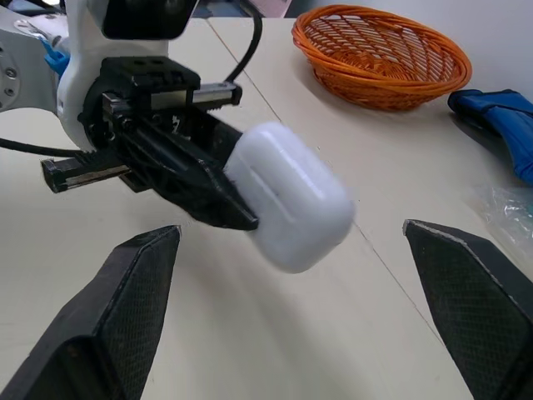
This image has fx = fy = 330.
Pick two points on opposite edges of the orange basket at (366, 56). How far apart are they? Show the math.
True size ≈ 26.3 cm
Edge pixels: (292, 34), (463, 87)
Apparent size = sqrt((463 - 292)^2 + (87 - 34)^2) = 179 px
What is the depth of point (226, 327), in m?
0.238
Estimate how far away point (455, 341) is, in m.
0.077
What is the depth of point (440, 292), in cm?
8.3
